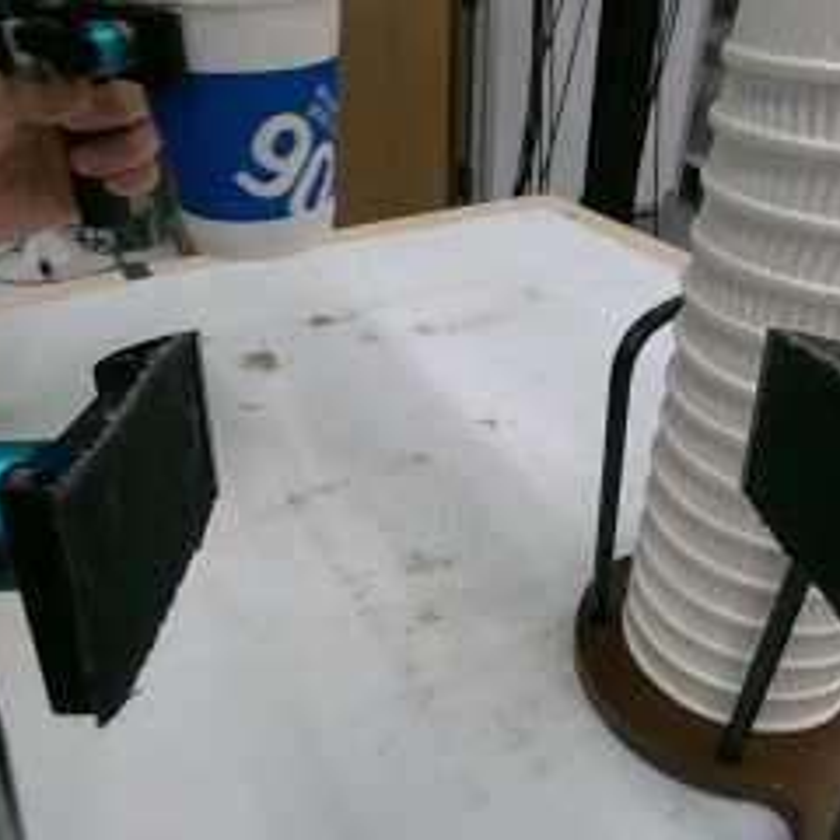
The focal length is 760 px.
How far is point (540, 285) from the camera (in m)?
0.576
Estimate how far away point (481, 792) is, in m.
0.237
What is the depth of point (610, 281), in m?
0.585
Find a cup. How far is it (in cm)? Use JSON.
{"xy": [246, 127], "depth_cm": 25.1}
